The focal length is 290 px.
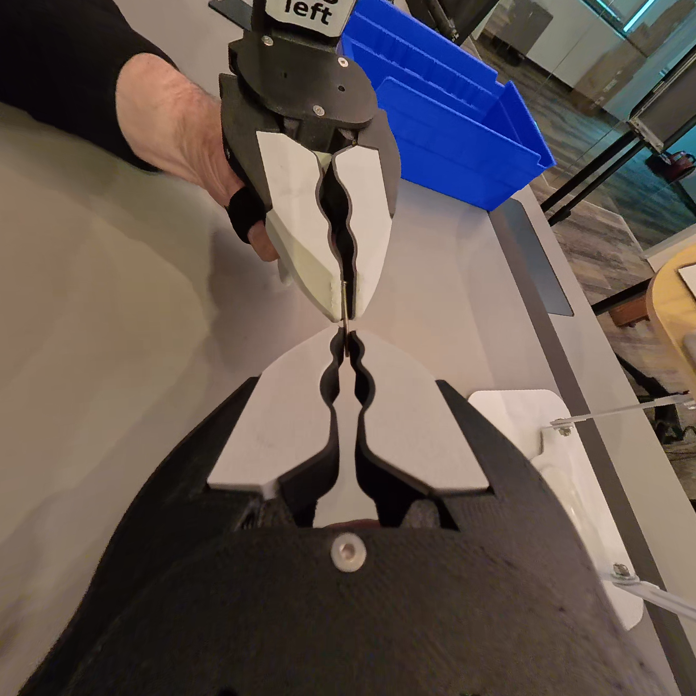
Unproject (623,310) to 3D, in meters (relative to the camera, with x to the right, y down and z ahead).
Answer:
(2.046, -0.282, 2.171)

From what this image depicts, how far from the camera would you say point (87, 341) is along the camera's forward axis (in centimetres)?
19.4

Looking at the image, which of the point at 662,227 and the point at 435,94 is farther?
the point at 662,227

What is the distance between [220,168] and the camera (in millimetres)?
169

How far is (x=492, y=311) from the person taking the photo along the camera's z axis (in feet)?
1.274

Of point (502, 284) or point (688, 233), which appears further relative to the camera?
point (688, 233)

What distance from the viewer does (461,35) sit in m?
0.868

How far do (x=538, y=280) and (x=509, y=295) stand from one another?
96mm

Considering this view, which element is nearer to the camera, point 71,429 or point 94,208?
point 71,429

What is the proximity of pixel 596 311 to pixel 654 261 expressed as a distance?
2.339 metres

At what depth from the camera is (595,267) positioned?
8.213 ft

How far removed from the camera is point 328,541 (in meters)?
0.052

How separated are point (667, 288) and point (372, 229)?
216 millimetres

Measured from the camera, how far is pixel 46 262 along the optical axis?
20.2 cm

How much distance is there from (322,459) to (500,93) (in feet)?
2.261

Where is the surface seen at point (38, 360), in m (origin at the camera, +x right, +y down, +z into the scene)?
(-0.190, 0.007, 0.180)

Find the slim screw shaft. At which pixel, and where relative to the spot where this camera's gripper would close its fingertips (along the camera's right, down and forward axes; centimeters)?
(345, 320), offset (-0.2, -0.5, -0.9)

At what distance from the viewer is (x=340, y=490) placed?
0.724 ft
